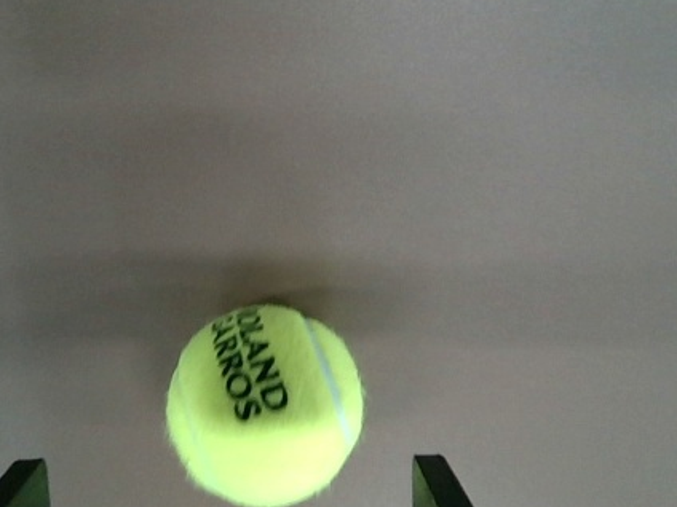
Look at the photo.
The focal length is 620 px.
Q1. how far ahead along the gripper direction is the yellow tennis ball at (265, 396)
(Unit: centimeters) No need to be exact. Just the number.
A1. 2

